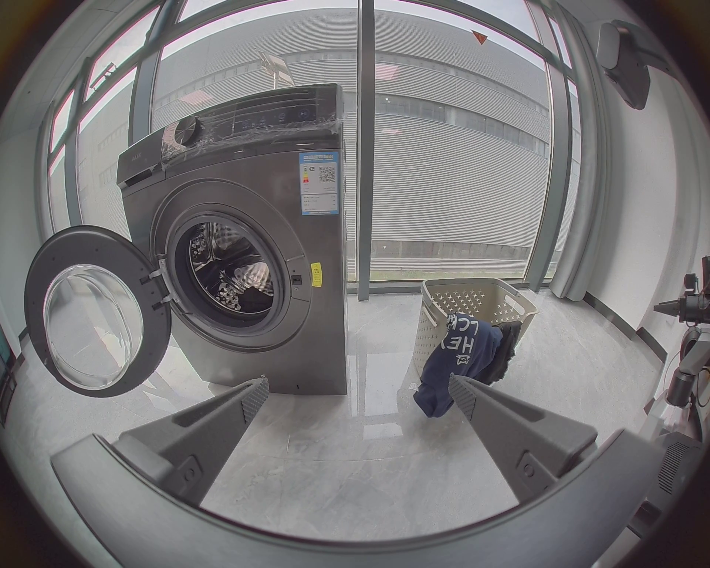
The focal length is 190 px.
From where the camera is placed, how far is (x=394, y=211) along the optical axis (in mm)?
1114

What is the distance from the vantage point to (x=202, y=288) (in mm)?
490

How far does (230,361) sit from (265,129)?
0.63 metres

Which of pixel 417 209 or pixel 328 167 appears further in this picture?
pixel 417 209

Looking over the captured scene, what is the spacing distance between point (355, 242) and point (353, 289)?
31.2 cm

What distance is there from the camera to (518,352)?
74.9cm

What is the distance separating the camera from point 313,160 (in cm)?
28.9

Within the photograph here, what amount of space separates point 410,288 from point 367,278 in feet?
1.09

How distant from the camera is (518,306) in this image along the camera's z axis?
57.8cm

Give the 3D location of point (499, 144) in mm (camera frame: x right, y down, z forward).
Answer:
(959, -921, 903)

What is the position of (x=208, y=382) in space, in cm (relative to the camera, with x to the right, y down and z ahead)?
(-59.6, 40.3, 61.4)

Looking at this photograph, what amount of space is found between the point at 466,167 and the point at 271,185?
1.22m

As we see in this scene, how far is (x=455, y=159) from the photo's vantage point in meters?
0.96

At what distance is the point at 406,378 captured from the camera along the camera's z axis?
0.69 metres

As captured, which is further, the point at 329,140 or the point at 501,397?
the point at 329,140

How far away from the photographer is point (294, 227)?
346 mm

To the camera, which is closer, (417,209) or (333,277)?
(333,277)
